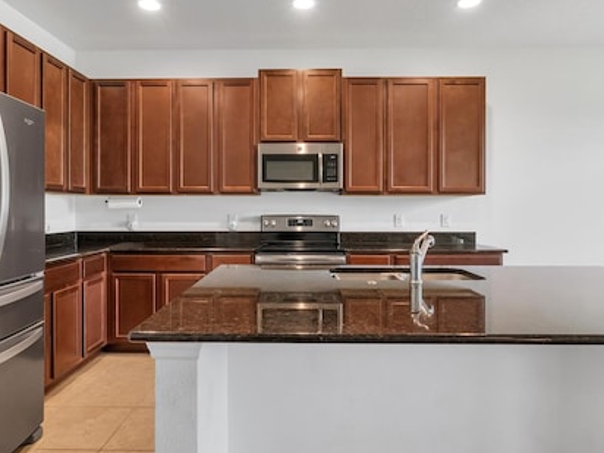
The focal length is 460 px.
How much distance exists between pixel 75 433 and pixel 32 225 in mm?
1193

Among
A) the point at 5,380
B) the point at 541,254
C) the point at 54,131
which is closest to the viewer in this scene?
the point at 5,380

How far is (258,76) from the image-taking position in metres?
3.97

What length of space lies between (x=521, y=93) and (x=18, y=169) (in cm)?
412

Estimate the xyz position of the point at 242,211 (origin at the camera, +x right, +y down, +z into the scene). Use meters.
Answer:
(-0.57, -0.15, 4.37)

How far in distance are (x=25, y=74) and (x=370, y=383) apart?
292 cm

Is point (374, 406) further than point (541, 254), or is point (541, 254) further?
point (541, 254)

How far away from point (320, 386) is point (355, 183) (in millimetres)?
2462

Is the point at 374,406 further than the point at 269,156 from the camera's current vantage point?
No

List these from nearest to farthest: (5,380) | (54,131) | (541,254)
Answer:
(5,380) → (54,131) → (541,254)

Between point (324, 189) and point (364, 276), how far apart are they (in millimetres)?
1987

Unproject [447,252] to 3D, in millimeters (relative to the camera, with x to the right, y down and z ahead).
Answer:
(1173, 206, 3728)

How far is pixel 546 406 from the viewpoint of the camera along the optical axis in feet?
5.77

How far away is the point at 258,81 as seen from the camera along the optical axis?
395 cm

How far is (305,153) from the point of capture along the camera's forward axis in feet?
13.0

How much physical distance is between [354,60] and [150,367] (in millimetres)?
3194

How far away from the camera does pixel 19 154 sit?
225 centimetres

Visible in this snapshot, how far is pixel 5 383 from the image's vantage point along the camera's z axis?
2186 millimetres

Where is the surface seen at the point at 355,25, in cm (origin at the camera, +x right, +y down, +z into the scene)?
(43, -163, 364)

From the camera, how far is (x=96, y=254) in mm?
3585

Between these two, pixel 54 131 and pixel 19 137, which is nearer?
pixel 19 137

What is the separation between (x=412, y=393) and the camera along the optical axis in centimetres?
178

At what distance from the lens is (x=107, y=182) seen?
13.2 feet
